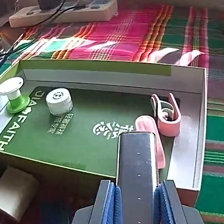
**Question:** Which one is more in the foreground, the long black bar at pixel (137, 178) or the white plug at pixel (13, 194)?
**Answer:** long black bar

**Question:** Say whether point (96, 27) is located less than 70 centimeters from the camera that shot this.
**Answer:** Yes

**Question:** Looking at this photo, what's the depth of point (168, 192)? I need it in centimetres. Roughly is fine. Leave out the unit.
**Answer:** 10

**Question:** How far does the camera sit from point (14, 36)? I need it in centimetres. Roughly is fine. Leave out the unit.
**Answer:** 46

